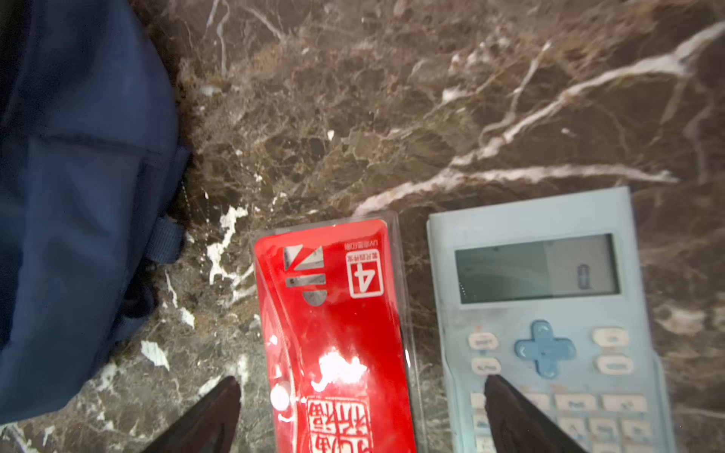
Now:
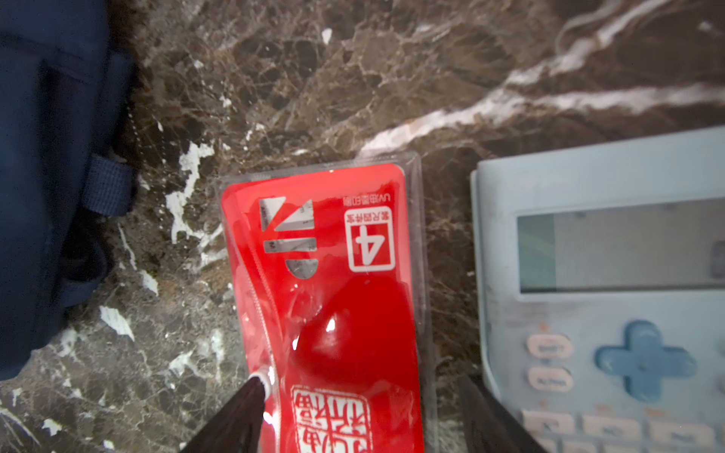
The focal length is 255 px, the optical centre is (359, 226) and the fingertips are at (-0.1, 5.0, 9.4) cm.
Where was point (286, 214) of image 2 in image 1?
[302, 257]
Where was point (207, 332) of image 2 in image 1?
[234, 357]
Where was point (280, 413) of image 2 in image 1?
[297, 423]
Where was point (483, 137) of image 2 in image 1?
[439, 199]
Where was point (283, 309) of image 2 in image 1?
[299, 332]
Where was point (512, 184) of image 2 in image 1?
[450, 228]
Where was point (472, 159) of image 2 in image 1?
[432, 214]
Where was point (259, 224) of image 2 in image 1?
[283, 266]
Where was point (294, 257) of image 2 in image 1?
[308, 289]
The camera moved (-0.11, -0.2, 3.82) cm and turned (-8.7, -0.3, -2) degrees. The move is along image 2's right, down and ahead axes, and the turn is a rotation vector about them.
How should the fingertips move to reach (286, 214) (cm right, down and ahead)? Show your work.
In image 1: (302, 257)
Lens distortion: small
With the camera's turn undone = (302, 257) rotated by (8.7, 0.3, 2) degrees = (303, 216)
Disparity in x = 303 - 286 = 17 px
Pixels from centre = 303 - 359 = -56 px
Depth = (focal length * move right - pixels from centre * move ahead) / disparity = (255 * (-0.11) - (-56) * 3.82) / 17 = (-28.05 - (-213.92)) / 17 = 185.87 / 17 = 10.9 cm
Right of the camera = (x - centre x) * depth / focal length = (286 - 359) * 10.9 / 255 = -3.1 cm
Down from the camera = (y - centre y) * depth / focal length = (214 - 226) * 10.9 / 255 = -0.5 cm
Offset = (right, down, depth) - fingertips = (-3.1, -0.5, 10.9) - (-0.1, 5.0, 9.4) = (-3.0, -5.5, 1.5) cm
Is that point where the fingertips would close? no
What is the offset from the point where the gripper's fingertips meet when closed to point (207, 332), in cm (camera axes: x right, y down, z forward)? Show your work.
In image 1: (234, 357)
Lens distortion: small
With the camera's turn undone = (234, 357) rotated by (8.7, 0.3, 2) degrees = (240, 307)
Disparity in x = 240 - 207 = 33 px
Pixels from centre = 240 - 359 = -119 px
Depth = (focal length * move right - pixels from centre * move ahead) / disparity = (255 * (-0.11) - (-119) * 3.82) / 33 = (-28.05 - (-454.58)) / 33 = 426.53 / 33 = 12.9 cm
Right of the camera: about -7.8 cm
Down from the camera: about 5.0 cm
Offset = (right, down, depth) - fingertips = (-7.8, 5.0, 12.9) - (-0.1, 5.0, 9.4) = (-7.7, 0.0, 3.5) cm
Is that point where the fingertips would close? no
